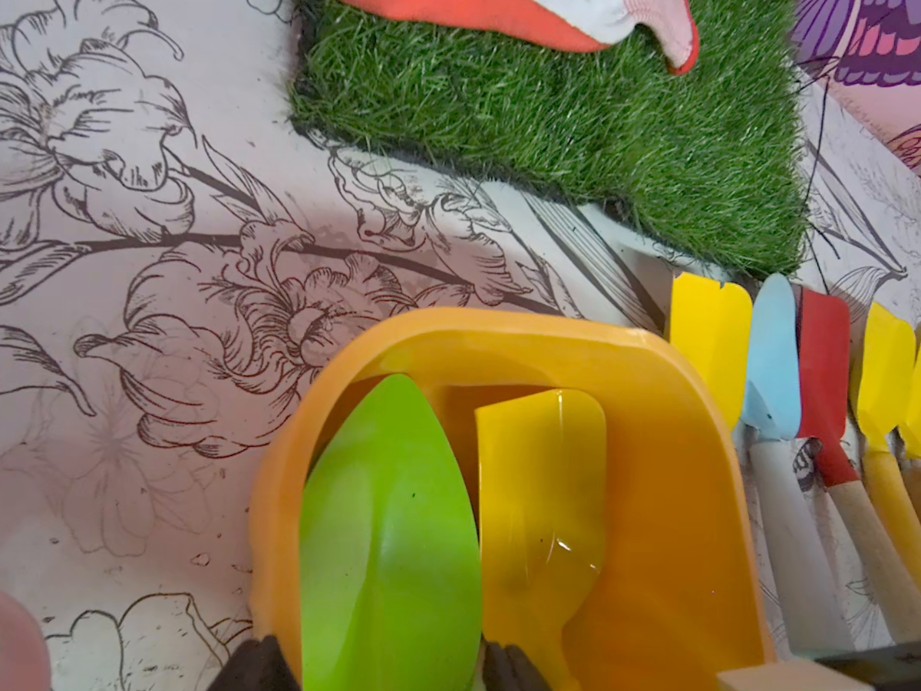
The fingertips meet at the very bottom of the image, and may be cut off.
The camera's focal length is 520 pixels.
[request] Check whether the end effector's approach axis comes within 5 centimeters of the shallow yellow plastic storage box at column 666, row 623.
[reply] No.
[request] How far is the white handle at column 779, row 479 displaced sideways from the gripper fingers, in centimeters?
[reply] Right 21.5 centimeters.
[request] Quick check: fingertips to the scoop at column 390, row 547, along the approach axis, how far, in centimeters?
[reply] 3.1 centimeters.
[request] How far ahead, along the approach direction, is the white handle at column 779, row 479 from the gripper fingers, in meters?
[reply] 0.167 meters.
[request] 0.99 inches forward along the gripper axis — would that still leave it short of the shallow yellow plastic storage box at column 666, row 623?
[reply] Yes.
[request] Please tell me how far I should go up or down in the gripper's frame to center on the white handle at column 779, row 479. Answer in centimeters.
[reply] Down 8.5 centimeters.
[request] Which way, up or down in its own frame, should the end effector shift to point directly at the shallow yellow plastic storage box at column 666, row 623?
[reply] Down.
